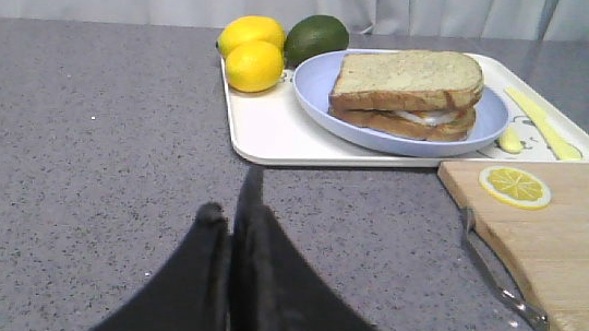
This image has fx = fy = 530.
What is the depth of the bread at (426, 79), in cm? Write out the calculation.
Physical size ≈ 13.9 cm
Edge pixels: (336, 81), (482, 79)
Size in pixels = √((482 − 336)² + (81 − 79)²) = 146 px
Depth = focal length × physical size / size in pixels = 530 × 13.9 / 146 = 50.5 cm
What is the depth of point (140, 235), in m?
0.40
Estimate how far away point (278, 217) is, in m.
0.43
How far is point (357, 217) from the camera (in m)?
0.44
